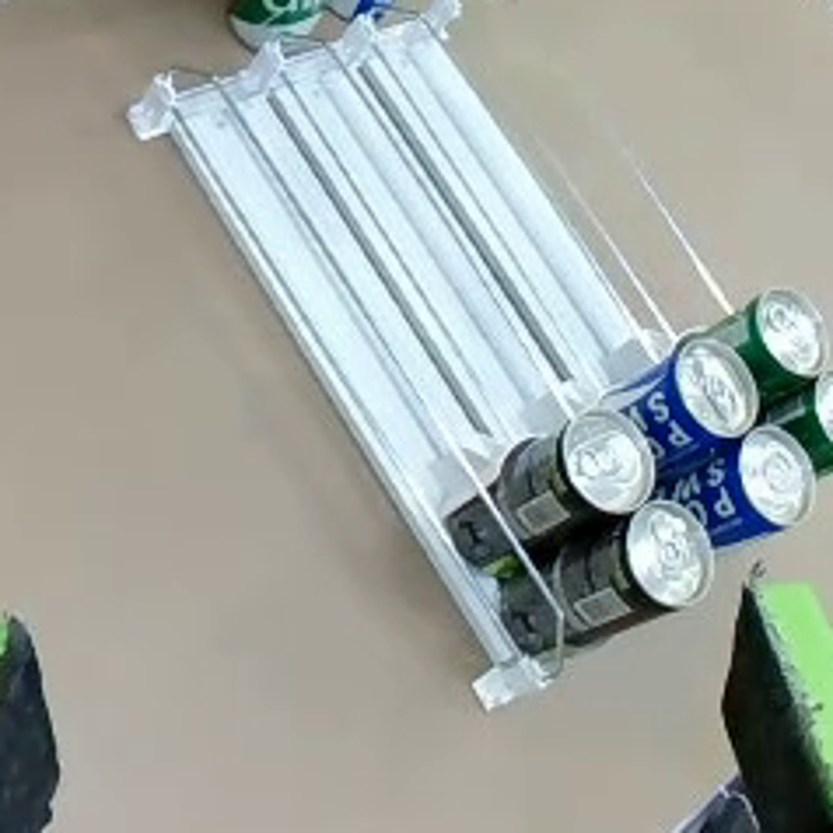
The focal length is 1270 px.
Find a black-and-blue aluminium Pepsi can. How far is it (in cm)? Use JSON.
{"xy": [694, 400], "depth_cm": 59.2}
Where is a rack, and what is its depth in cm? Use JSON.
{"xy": [439, 278], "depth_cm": 73.5}
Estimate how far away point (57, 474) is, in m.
0.596
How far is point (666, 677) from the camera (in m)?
0.687
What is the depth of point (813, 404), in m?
0.627
